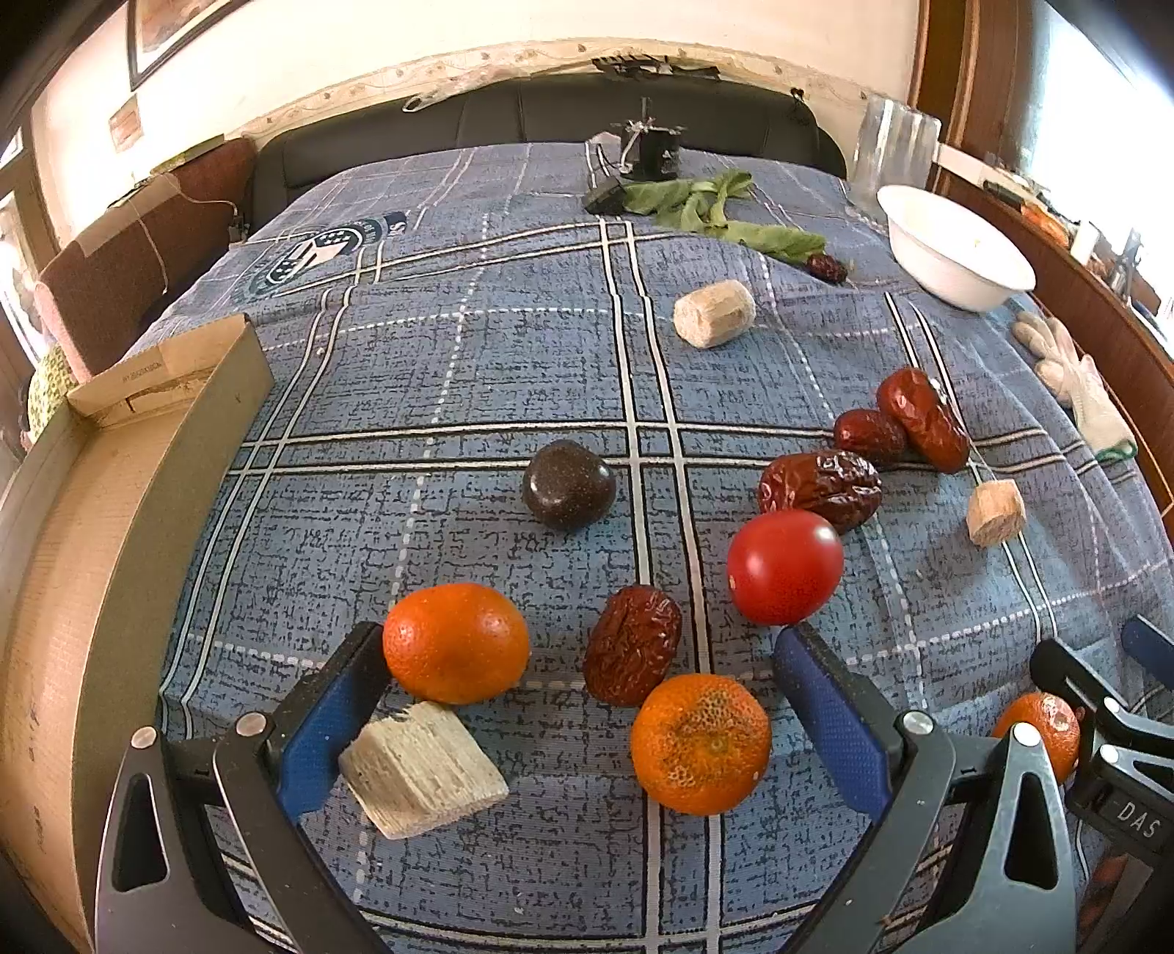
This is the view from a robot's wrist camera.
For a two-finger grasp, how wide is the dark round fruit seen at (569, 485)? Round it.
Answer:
~1 in
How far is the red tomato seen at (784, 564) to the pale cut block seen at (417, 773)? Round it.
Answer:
~4 in
